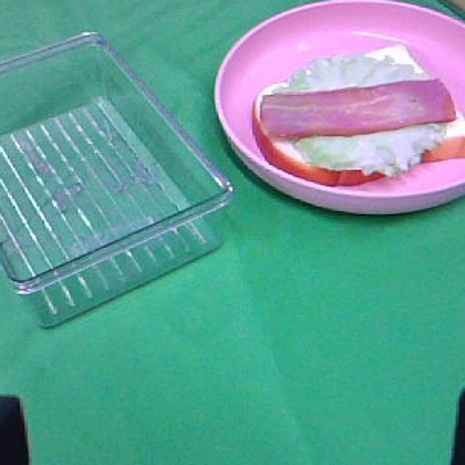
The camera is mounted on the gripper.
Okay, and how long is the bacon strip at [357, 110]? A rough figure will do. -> 13 cm
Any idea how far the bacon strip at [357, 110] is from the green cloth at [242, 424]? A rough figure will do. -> 22 cm
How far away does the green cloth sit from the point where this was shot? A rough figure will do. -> 39 cm
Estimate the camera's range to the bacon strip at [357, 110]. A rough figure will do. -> 50 cm
